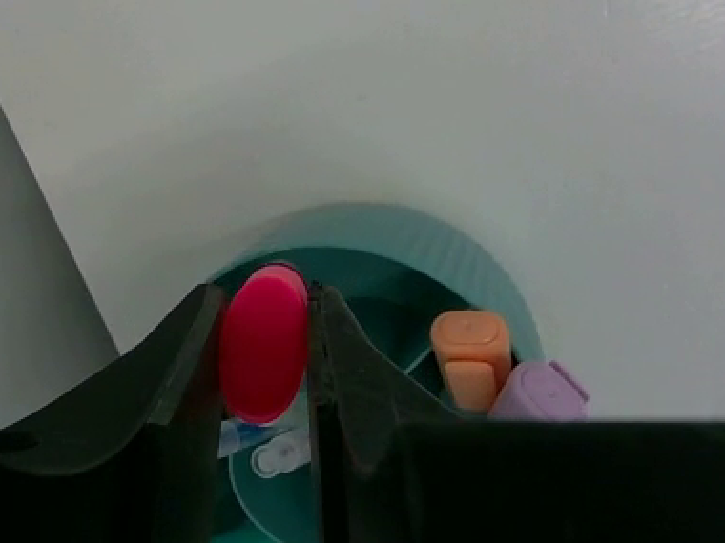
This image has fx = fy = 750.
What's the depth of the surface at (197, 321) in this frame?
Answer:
About 12.3 centimetres from the camera.
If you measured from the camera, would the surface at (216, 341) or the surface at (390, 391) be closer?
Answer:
It looks like the surface at (390, 391) is nearer.
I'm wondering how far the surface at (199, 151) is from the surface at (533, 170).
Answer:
Around 15.5 centimetres, point to point.
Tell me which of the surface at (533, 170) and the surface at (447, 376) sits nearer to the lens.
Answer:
The surface at (447, 376).
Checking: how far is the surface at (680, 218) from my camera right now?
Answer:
Estimated at 31.6 centimetres.
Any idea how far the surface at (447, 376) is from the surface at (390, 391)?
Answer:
Around 14.2 centimetres, point to point.
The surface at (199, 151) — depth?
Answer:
I'd say 35.3 centimetres.
